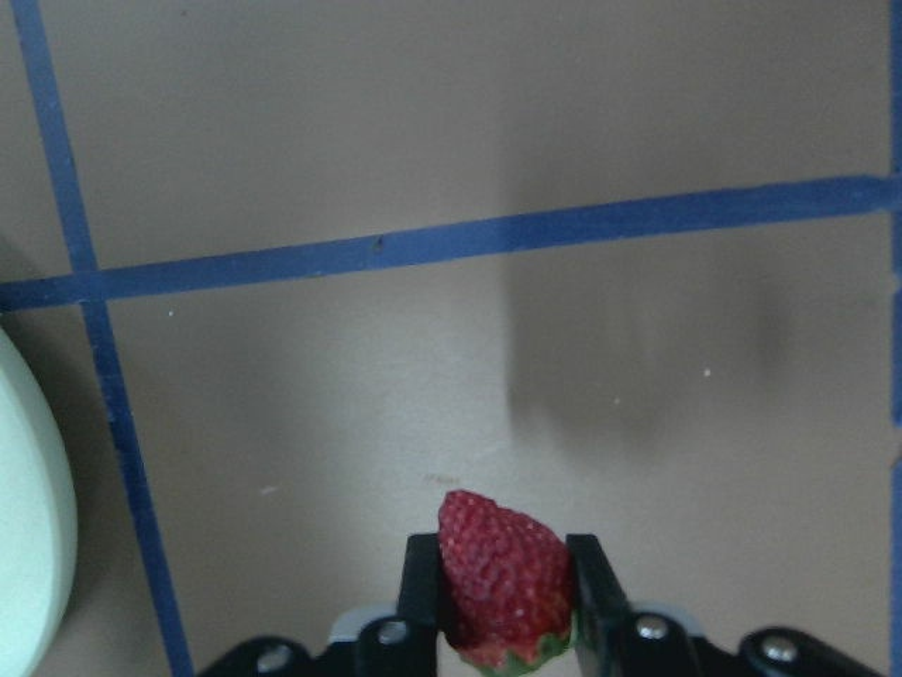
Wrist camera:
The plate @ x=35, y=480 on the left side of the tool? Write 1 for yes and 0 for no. 1
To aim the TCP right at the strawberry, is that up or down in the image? up
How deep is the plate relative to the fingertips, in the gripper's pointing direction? approximately 0.056 m
